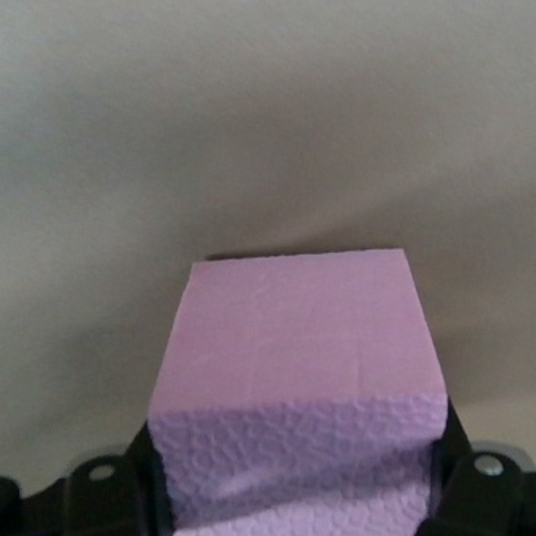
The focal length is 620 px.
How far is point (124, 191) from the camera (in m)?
0.166
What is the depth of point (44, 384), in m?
0.185
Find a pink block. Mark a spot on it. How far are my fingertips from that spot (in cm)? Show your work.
Where the fingertips would meet: at (308, 405), depth ≈ 16.4 cm
Pink block: at (301, 402), depth ≈ 11.7 cm
Ahead = object depth − fingertip depth = 11.7 − 16.4 = -4.7 cm
Right of the fingertips ≈ 0.2 cm
Down from the fingertips ≈ -1.8 cm
Distance = √(ahead² + right² + down²) = √((-4.7)² + 0.2² + (-1.8)²) = 5.0 cm
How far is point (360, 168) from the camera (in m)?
0.167
